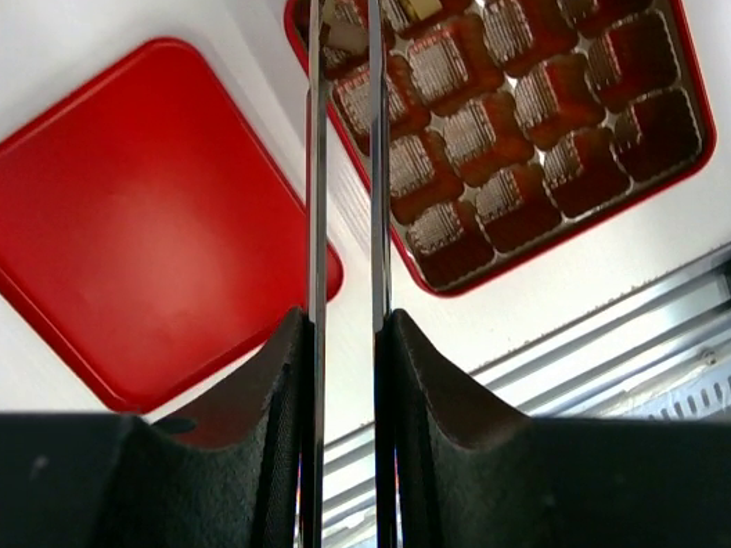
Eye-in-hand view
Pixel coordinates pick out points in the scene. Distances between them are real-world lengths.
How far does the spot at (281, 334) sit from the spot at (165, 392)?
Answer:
Close to 28.4 cm.
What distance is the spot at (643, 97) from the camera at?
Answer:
30.0 cm or so.
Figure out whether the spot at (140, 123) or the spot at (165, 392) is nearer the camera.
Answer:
The spot at (140, 123).
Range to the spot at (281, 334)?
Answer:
Somewhere near 12.3 cm.
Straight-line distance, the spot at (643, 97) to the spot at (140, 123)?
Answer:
Around 28.7 cm.
